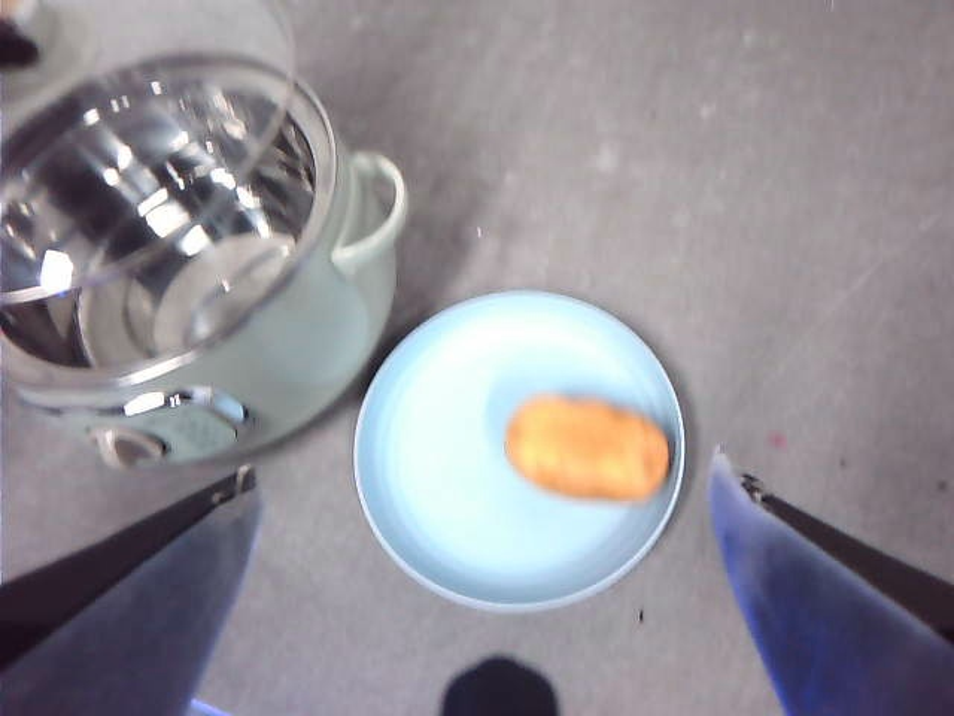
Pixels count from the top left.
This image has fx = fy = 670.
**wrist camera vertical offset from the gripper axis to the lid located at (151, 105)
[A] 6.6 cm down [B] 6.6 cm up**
B

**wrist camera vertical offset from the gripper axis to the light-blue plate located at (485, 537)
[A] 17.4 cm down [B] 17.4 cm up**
A

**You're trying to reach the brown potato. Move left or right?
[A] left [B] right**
B

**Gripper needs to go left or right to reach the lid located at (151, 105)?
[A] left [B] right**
A

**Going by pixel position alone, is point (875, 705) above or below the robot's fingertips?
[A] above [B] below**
B

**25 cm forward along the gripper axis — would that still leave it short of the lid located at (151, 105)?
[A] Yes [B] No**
A

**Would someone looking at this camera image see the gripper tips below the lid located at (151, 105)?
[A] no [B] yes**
B

